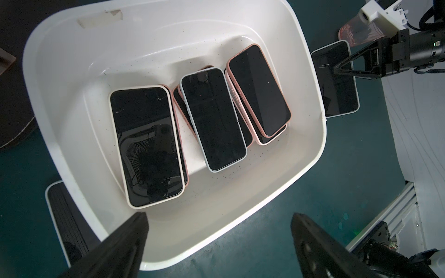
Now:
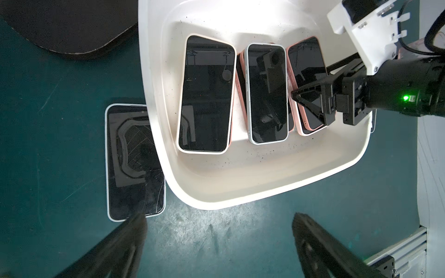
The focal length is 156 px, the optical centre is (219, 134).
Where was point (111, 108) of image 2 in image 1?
[51, 188]
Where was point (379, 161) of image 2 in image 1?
[352, 137]
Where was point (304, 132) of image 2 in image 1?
[264, 141]
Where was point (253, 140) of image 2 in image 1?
[211, 169]
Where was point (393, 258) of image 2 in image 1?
[385, 223]
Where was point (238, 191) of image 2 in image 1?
[201, 232]
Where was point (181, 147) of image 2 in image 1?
[133, 204]
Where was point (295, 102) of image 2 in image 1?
[246, 115]
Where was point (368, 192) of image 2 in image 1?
[347, 170]
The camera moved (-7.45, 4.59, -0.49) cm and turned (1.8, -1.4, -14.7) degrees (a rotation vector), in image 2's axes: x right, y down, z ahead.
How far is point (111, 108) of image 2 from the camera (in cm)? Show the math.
Same point in image 1: (51, 188)
Lens distortion: small
With the camera's turn undone = (51, 188) rotated by (-1.8, 1.4, 14.7) degrees = (49, 149)
Disparity in x = 49 - 111 = -62 px
Pixels from centre = 49 - 219 = -170 px
Depth = (focal length * move right - pixels from centre * move ahead) / disparity = (156 * (-7.45) - (-170) * (-0.49)) / (-62) = (-1162.2 - 83.3) / (-62) = -1245.5 / (-62) = 20.1 cm
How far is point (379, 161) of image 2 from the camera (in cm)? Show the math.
Same point in image 1: (352, 137)
Lens distortion: small
With the camera's turn undone = (352, 137) rotated by (-1.8, 1.4, 14.7) degrees = (353, 177)
Disparity in x = 353 - 379 = -26 px
Pixels from centre = 353 - 219 = 134 px
Depth = (focal length * move right - pixels from centre * move ahead) / disparity = (156 * (-7.45) - 134 * (-0.49)) / (-26) = (-1162.2 - (-65.66)) / (-26) = -1096.54 / (-26) = 42.2 cm
